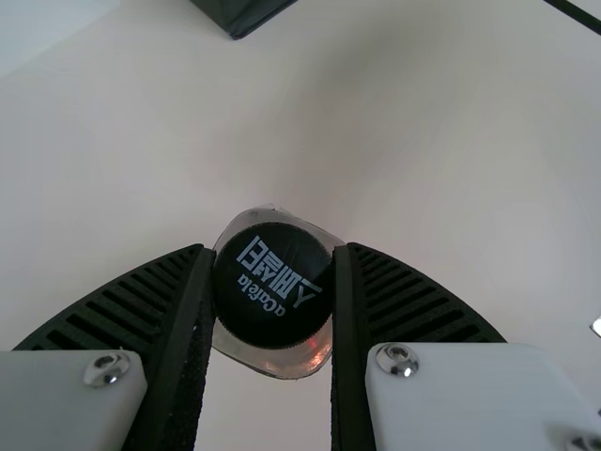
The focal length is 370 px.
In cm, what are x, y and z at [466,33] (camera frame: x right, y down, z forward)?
(17.5, -19.7, 38.4)

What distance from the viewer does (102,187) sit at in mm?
343

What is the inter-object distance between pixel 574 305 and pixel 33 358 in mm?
354

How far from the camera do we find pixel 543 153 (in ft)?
1.102

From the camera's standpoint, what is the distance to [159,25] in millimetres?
404

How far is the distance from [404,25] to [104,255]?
1.241 feet

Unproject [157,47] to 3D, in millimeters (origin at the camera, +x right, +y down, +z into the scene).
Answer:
(-156, -187, 394)

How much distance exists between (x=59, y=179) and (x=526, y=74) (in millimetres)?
471

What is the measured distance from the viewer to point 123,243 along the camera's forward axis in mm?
325

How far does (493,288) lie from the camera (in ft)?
0.980

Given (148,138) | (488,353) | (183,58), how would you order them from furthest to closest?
(183,58)
(148,138)
(488,353)

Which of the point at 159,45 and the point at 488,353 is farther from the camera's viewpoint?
the point at 159,45

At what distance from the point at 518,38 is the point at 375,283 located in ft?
1.319

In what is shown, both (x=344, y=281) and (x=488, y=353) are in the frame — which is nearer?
(x=488, y=353)

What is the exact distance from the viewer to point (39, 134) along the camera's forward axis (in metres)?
0.364

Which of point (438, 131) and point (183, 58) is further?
point (183, 58)

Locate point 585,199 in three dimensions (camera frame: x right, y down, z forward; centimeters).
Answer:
(25.2, -1.8, 32.0)

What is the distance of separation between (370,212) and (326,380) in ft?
0.469

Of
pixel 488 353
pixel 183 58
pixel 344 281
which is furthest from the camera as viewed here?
pixel 183 58

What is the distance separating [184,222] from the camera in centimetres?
32.9

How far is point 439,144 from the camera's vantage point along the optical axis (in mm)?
343

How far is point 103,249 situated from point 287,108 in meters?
0.216

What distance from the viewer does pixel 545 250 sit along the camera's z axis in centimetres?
30.7
